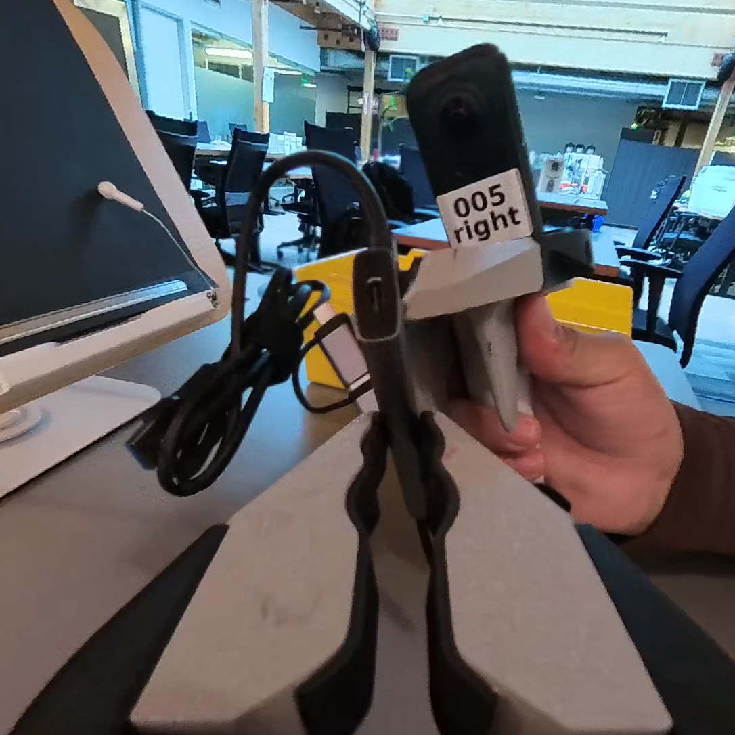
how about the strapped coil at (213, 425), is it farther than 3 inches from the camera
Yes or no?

Yes.

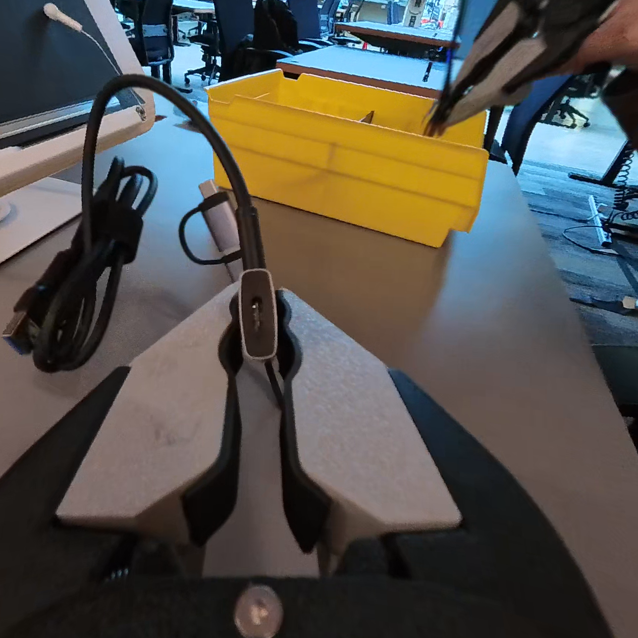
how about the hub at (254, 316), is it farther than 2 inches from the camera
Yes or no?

Yes.

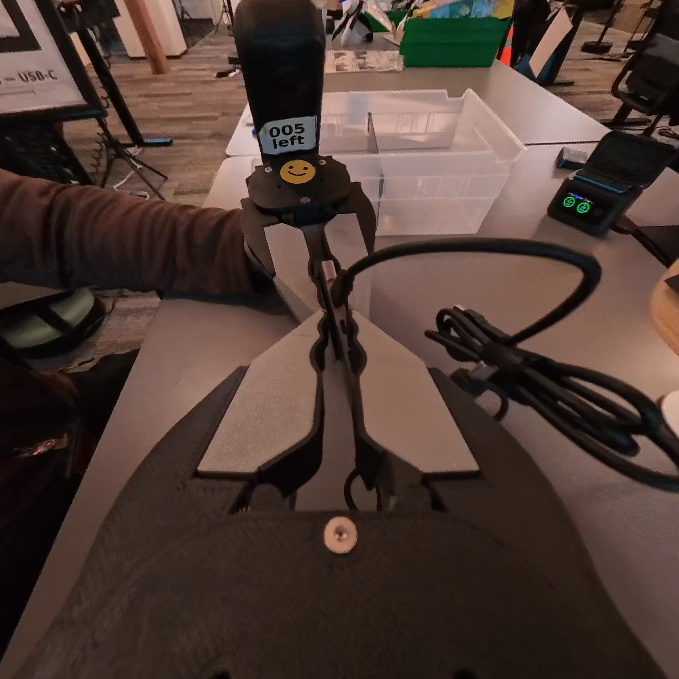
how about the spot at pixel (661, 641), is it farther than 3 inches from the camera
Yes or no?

Yes.

